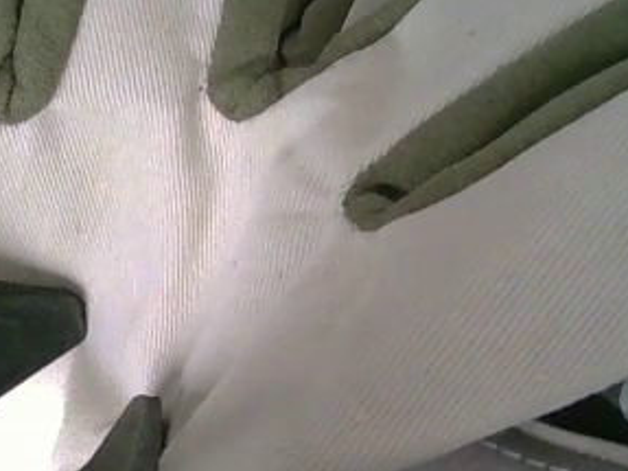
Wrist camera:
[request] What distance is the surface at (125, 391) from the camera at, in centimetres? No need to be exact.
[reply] roughly 15 cm
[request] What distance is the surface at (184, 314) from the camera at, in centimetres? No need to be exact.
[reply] roughly 14 cm
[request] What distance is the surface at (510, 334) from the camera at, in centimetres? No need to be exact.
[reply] roughly 9 cm
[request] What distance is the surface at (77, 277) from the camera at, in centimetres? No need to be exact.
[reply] roughly 14 cm
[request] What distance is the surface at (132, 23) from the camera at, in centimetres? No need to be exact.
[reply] roughly 12 cm
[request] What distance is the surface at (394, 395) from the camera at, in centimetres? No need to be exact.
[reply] roughly 9 cm
